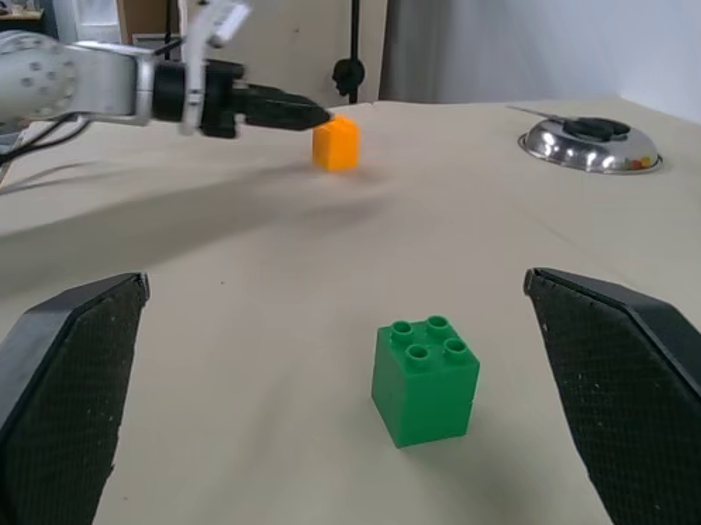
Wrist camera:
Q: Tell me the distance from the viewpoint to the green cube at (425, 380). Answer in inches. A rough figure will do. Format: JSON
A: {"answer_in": 9}
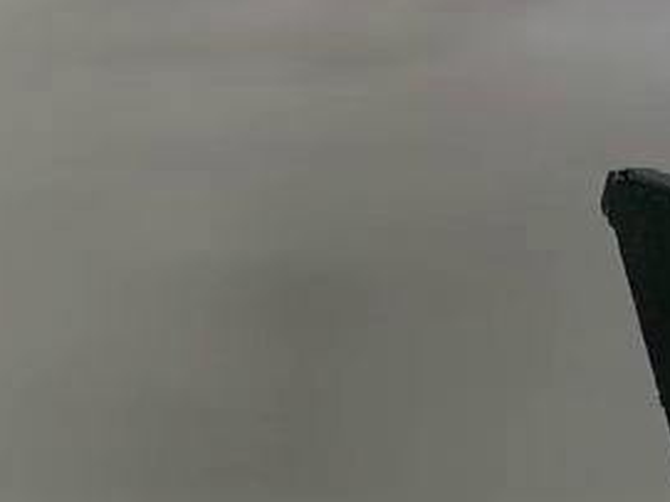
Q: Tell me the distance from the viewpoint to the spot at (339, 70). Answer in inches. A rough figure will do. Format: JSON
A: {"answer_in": 11}
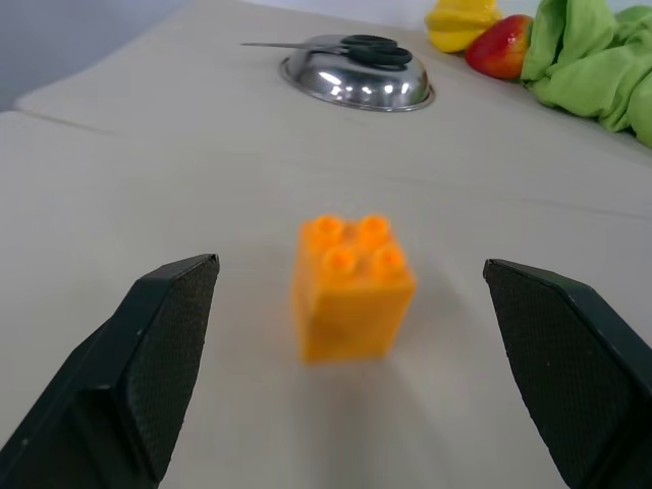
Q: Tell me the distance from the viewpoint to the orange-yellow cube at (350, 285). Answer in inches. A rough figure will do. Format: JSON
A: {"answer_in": 5}
